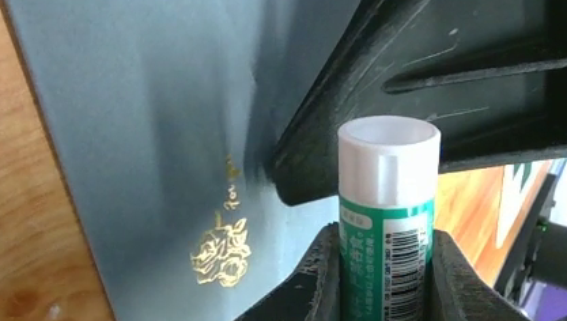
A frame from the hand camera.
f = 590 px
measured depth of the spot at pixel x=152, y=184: 12.1 centimeters
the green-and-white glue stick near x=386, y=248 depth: 11.0 centimeters
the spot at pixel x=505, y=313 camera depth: 8.7 centimeters
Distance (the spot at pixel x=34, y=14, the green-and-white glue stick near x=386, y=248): 6.9 centimeters
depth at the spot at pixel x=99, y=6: 10.2 centimeters
